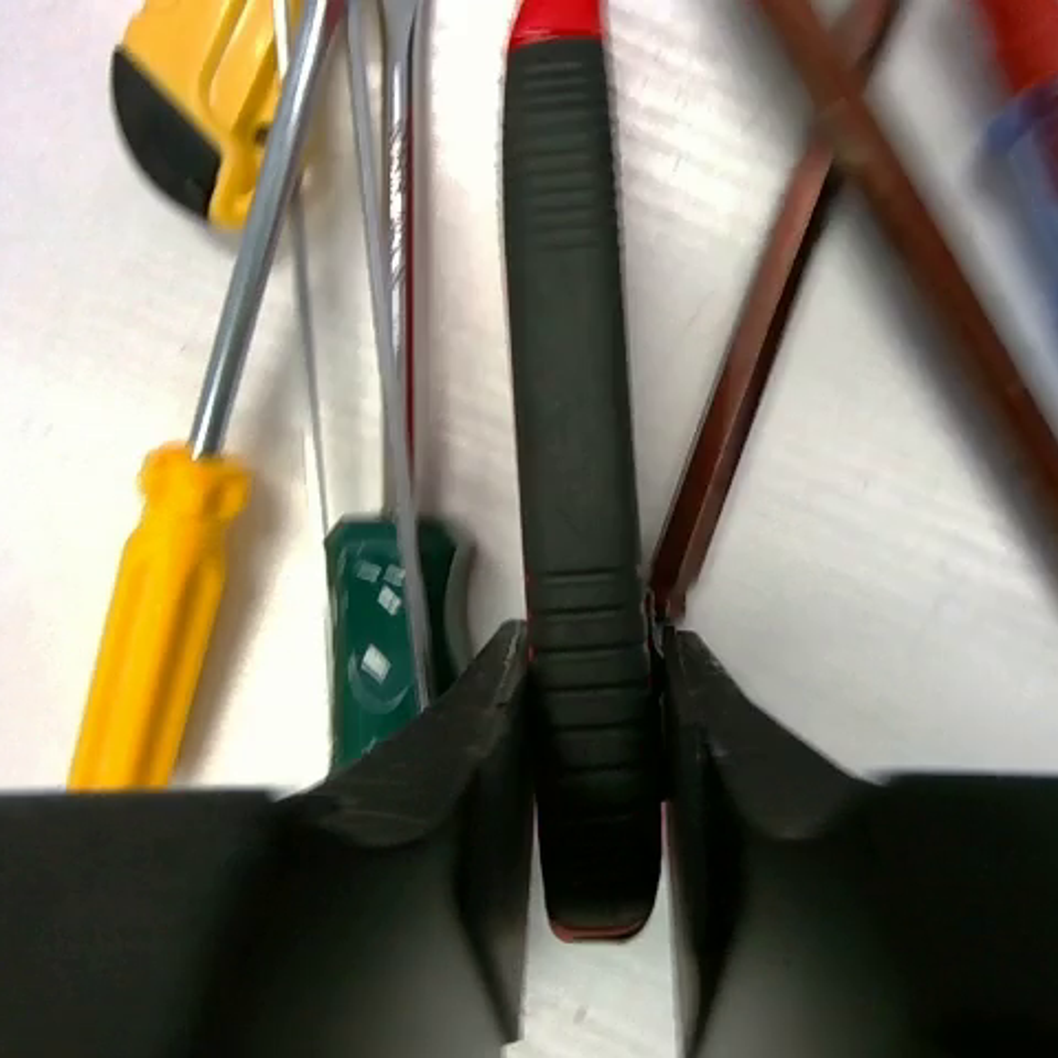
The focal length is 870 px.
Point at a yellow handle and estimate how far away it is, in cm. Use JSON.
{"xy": [164, 605], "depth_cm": 14.1}
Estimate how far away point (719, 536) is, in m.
0.155
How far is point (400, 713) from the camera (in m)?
0.138
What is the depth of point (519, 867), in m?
0.113
